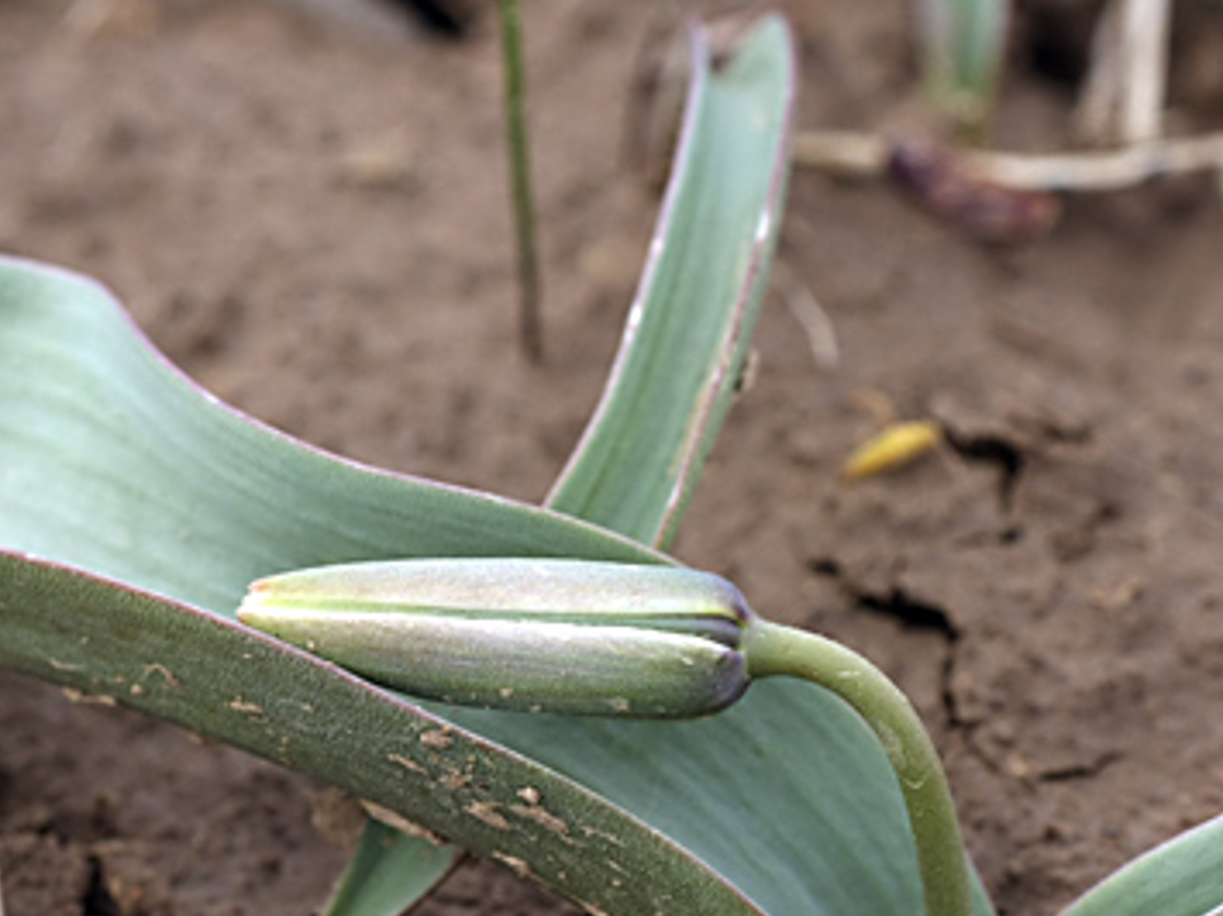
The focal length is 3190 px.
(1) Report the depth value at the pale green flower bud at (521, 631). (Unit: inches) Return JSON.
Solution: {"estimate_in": 8.0}
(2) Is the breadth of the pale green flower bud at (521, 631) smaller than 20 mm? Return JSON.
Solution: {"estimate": true}
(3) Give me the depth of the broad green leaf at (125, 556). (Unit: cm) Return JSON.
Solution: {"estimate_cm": 22.8}
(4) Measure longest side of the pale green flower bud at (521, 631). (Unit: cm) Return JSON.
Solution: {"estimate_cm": 3.2}
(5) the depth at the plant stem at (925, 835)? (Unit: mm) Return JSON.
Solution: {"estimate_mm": 214}
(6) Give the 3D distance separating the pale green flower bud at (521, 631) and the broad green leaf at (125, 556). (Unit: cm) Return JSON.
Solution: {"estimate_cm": 3.9}
